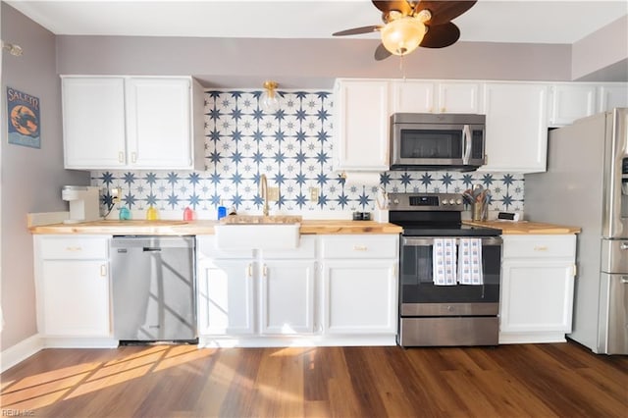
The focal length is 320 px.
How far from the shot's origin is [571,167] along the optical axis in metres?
2.48

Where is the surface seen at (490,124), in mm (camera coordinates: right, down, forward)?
(1479, -713, 2660)

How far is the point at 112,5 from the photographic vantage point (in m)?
2.15

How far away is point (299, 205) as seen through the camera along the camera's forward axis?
2982mm

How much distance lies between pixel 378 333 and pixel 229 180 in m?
1.85

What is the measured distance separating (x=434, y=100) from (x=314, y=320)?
2.01 meters

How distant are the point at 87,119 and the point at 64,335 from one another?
1676 mm

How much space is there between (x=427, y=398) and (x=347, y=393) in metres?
0.45

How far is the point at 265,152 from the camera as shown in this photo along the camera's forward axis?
2.95 m

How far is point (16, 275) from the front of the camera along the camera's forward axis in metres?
2.19

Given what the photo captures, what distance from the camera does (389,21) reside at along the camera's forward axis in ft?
5.44

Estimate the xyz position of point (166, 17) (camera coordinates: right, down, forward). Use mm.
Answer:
(-1057, -1373, 2268)

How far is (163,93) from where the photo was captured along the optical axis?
2.56 m

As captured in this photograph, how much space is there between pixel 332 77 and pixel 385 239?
4.54 ft

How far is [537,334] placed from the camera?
250 centimetres

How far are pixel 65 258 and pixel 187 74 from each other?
1.68 meters

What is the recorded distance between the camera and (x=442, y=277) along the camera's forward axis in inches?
91.1

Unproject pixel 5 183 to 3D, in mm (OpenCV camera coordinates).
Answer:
(-2056, -167, 2111)
